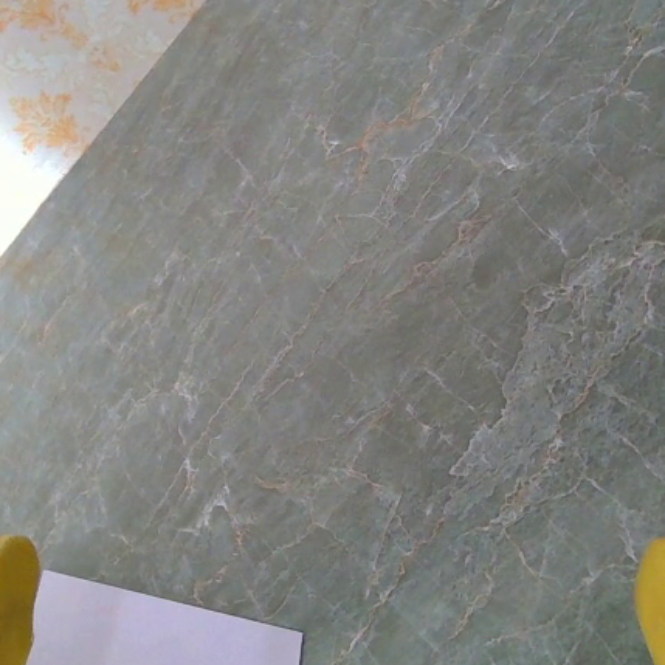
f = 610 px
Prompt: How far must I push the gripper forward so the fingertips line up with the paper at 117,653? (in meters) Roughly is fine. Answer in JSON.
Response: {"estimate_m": 0.11}

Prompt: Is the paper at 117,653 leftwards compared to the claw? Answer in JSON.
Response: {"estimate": true}

